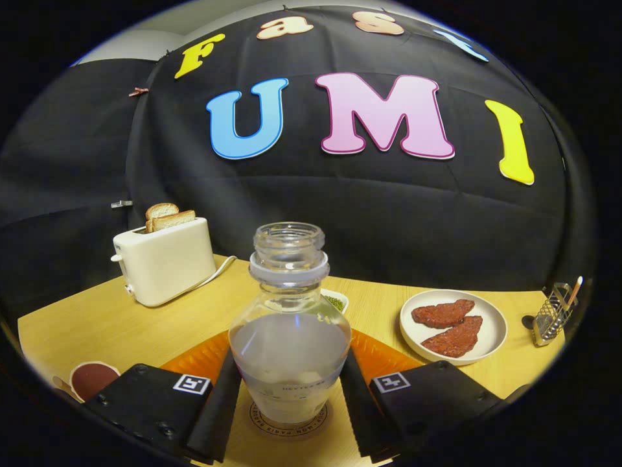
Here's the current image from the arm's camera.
So how far is the bottle at (289, 324) from the toaster at (164, 259)?
A) 0.376 m B) 1.312 m C) 0.702 m D) 0.201 m
Answer: A
The toaster at (164, 259) — depth?
A) 0.140 m B) 0.341 m C) 0.533 m D) 0.219 m
Answer: B
How far does pixel (317, 368) lie from the point of view of this shot?
A) 0.141 m B) 0.080 m
Answer: B
ok so the table at (145, 324) and the bottle at (289, 324), which one is further away from the camera in this shot
A) the bottle B) the table
Answer: B
The mat at (201, 357) and pixel (131, 144): which one is nearer to the camera?
A) the mat at (201, 357) B) pixel (131, 144)
Answer: A
Tell me the distance from the viewpoint to pixel (200, 314).
A) 0.321 m B) 0.192 m
Answer: A
Can you tell me which is farther away, pixel (280, 368) or pixel (227, 133)?
A) pixel (227, 133) B) pixel (280, 368)
Answer: A
How far from the camera would you say pixel (153, 181) is?
A) 1.626 m B) 0.746 m
Answer: B
